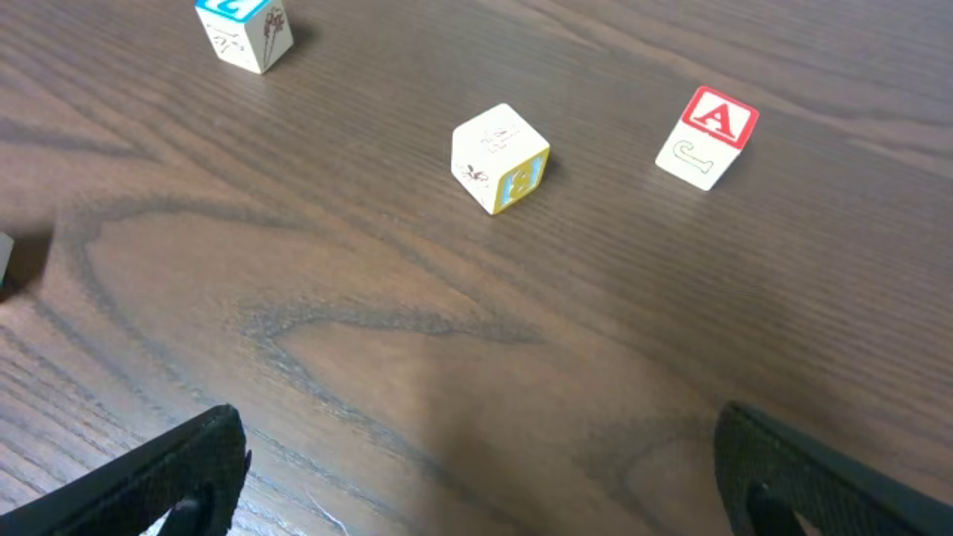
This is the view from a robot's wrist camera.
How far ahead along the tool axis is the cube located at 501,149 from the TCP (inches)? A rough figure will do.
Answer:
5 inches.
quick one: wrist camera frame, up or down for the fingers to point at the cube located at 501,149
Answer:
Up.
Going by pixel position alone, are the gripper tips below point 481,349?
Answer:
Yes.
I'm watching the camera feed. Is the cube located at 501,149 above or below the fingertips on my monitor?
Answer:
Above.
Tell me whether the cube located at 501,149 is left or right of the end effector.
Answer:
Right.
